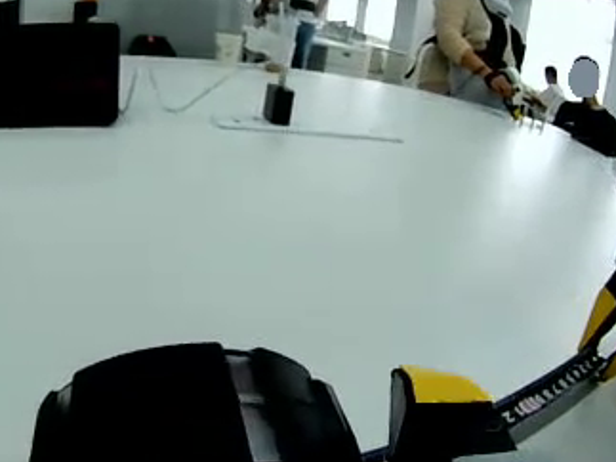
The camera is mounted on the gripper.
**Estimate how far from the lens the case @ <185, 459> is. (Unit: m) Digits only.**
0.060

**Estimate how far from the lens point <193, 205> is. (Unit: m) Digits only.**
0.327

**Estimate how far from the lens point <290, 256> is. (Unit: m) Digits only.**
0.295

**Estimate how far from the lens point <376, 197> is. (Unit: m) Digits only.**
0.428

